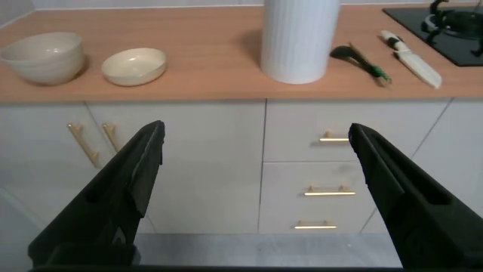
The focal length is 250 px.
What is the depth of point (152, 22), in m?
0.79
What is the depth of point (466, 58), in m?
0.58
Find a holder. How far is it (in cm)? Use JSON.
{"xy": [299, 39], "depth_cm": 45.4}
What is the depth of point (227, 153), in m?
0.65
